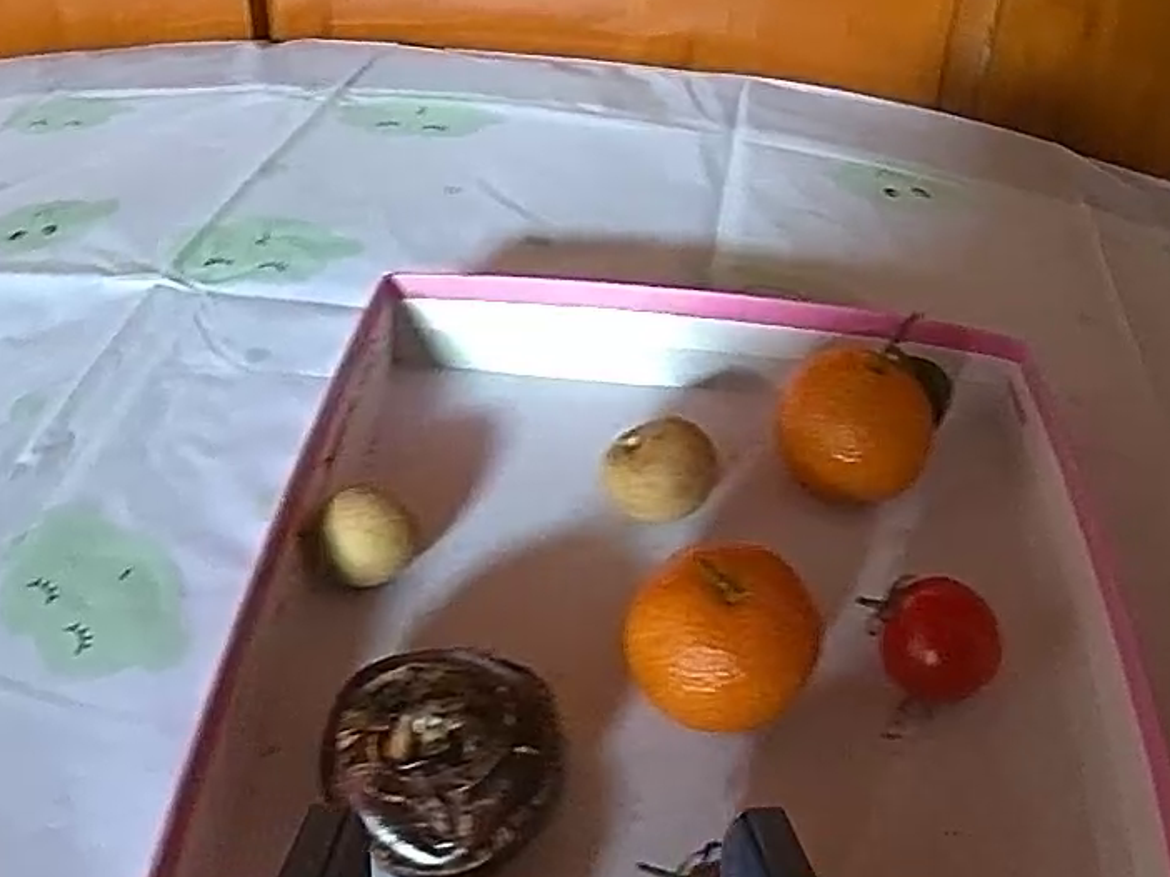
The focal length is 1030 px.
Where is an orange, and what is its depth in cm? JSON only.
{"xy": [719, 629], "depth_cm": 19.4}
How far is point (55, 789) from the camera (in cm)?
20.5
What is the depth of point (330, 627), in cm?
23.2
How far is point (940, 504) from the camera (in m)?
0.264
